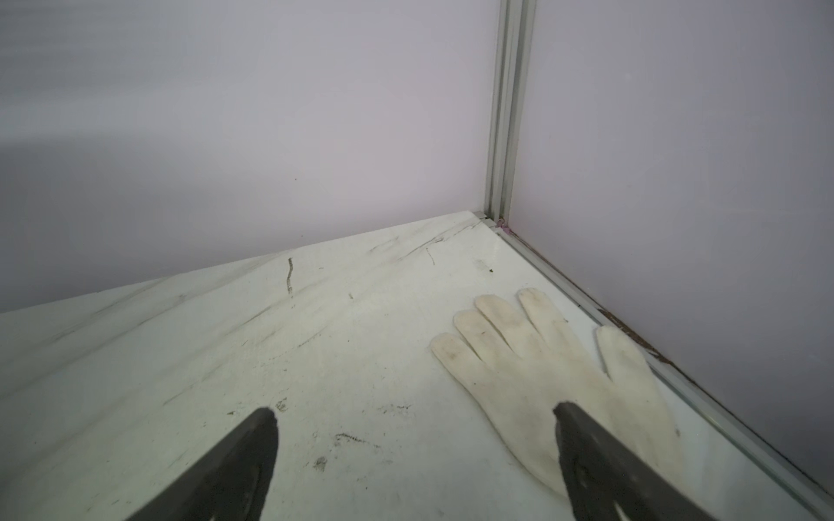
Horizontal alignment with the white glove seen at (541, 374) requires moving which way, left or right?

Right, I think.

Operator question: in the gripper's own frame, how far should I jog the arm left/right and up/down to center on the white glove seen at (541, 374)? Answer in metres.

It's 0.104 m to the right and 0.097 m down in the gripper's frame.

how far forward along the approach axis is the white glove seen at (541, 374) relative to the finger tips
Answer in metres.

That'd be 0.102 m.

